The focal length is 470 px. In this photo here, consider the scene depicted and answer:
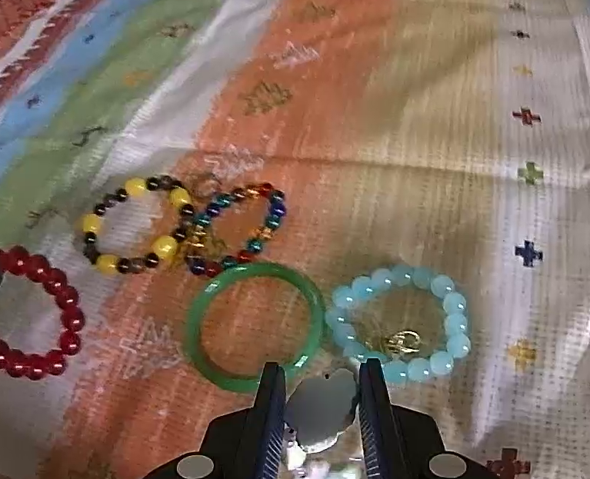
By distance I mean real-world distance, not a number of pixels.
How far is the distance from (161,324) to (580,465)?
0.741 ft

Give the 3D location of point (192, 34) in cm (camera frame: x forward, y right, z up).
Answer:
(43.5, -10.4, 20.5)

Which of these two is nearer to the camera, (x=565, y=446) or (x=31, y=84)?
(x=565, y=446)

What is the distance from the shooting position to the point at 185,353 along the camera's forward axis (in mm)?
241

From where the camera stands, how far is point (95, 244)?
296 mm

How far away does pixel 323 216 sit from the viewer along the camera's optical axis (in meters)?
0.277

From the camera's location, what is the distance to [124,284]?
27.4 cm

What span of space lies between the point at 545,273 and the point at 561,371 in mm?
55

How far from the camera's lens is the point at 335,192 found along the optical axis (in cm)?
28.5

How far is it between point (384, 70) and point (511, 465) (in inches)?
11.35

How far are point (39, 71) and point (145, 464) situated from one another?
468 millimetres

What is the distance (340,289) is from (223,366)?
0.237 ft

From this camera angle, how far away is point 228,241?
279 millimetres

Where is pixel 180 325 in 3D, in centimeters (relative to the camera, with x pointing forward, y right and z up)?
(25.2, -6.3, -4.7)

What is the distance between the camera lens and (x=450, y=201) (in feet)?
0.864

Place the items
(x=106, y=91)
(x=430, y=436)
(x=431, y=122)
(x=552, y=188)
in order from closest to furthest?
(x=430, y=436) → (x=552, y=188) → (x=431, y=122) → (x=106, y=91)

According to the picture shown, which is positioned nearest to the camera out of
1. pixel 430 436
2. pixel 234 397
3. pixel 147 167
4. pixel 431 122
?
pixel 430 436

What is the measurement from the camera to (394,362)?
0.216 metres

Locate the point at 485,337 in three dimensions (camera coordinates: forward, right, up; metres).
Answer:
(0.214, 0.092, -0.047)

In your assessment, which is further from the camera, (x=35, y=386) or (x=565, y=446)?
(x=35, y=386)

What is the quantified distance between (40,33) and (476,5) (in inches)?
21.86

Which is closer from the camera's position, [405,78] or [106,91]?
[405,78]

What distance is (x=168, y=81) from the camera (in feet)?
1.288
